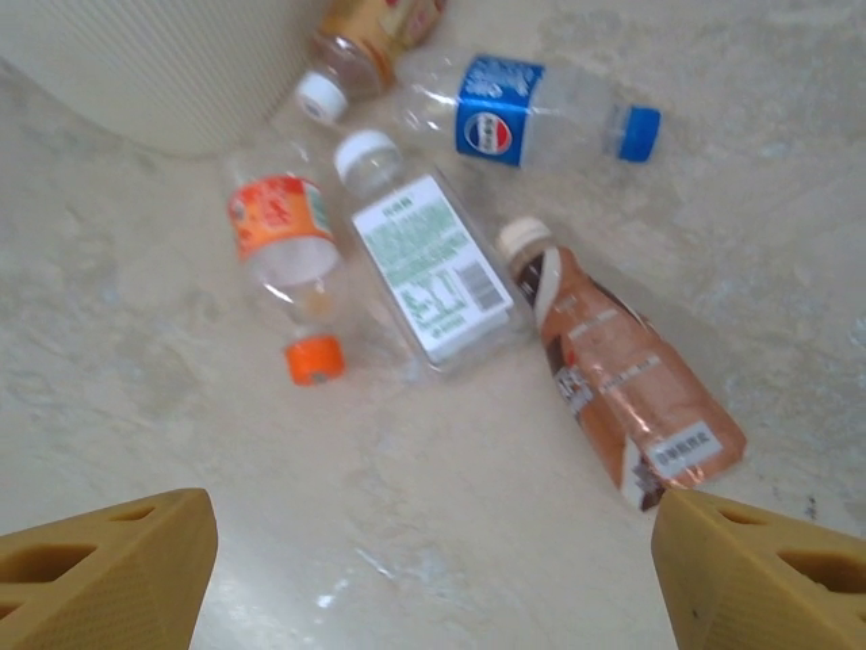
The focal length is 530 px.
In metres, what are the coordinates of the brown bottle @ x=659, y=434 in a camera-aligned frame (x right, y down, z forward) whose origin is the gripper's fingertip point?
(0.097, 0.014, 0.132)

